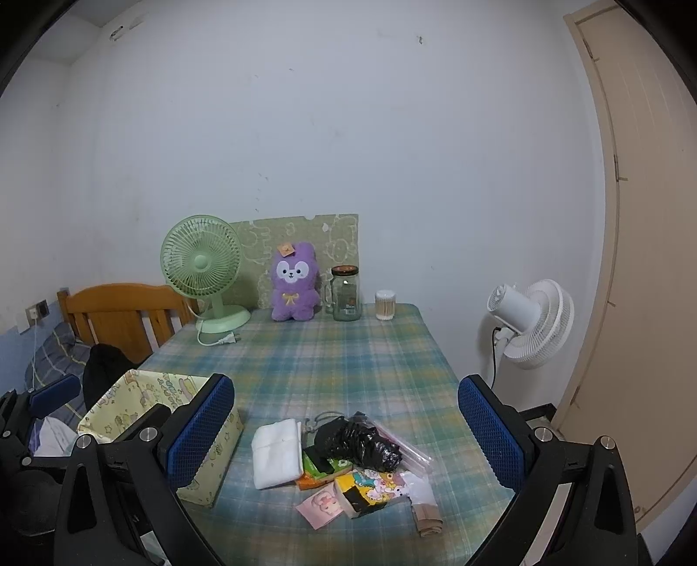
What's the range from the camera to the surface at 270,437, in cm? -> 30.4 cm
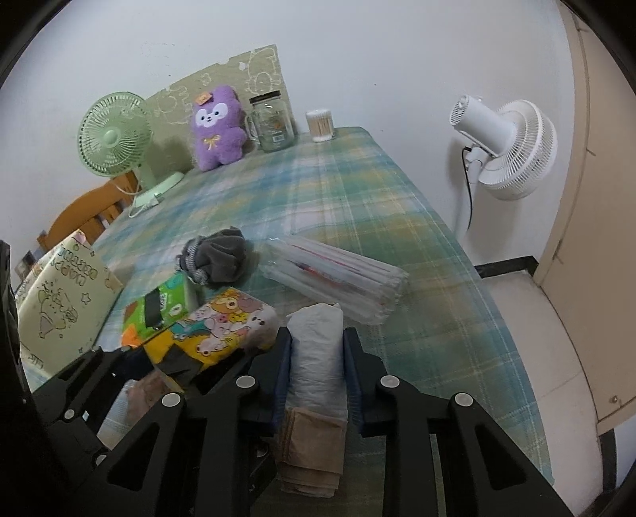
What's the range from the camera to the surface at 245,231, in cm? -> 25.9 cm
